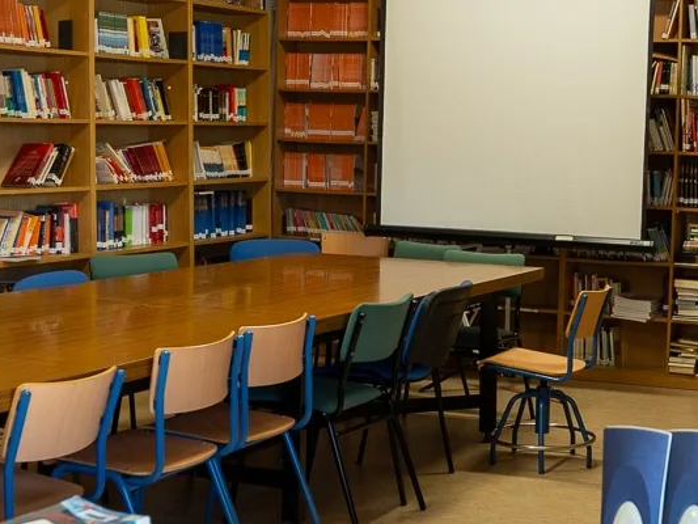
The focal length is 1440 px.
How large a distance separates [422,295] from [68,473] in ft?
4.88

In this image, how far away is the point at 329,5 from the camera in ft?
25.2

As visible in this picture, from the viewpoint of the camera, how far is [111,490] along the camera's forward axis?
5.01 m

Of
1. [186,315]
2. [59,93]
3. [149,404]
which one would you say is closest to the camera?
[149,404]

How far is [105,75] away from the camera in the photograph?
7.14 meters

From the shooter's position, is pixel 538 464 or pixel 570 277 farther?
pixel 570 277

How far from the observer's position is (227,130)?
7873 millimetres

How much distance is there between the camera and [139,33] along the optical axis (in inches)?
271

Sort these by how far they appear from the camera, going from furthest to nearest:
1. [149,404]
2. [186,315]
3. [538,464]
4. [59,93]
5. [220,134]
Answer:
[220,134] → [59,93] → [538,464] → [186,315] → [149,404]

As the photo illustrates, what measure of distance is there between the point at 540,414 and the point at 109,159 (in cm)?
260

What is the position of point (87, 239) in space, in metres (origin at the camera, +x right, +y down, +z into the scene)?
(-1.16, -0.10, 6.68)

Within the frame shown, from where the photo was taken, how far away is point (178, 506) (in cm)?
481

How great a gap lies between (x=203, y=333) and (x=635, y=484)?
2087mm

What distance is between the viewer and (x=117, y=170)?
688 centimetres

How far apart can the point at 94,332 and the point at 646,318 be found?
12.1ft

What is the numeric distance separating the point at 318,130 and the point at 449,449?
2861mm

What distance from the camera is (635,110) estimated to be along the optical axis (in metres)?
6.61

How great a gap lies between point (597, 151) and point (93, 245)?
7.69ft

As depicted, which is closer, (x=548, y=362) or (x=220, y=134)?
(x=548, y=362)

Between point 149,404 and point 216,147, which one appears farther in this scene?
point 216,147

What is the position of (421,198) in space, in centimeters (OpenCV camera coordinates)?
(36, -32, 723)

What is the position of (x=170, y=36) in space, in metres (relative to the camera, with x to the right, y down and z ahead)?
(-0.85, -1.10, 7.19)

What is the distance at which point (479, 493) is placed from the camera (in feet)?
16.3
